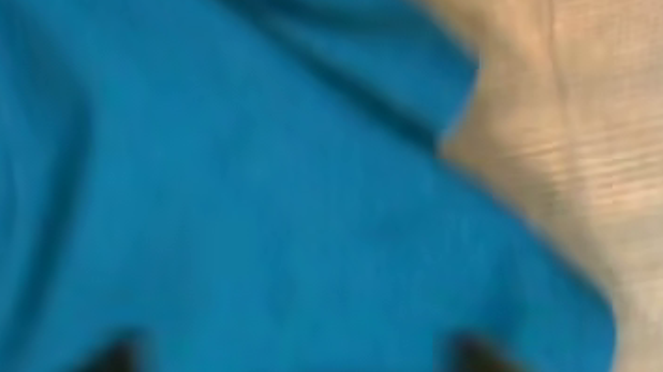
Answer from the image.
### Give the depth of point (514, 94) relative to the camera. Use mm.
228 millimeters

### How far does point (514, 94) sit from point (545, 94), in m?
0.011 meters

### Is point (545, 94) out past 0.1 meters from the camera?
yes

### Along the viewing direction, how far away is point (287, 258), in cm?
25.4 centimeters

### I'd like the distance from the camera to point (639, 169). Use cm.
22.6 centimeters

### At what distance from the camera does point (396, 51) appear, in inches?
9.1 inches

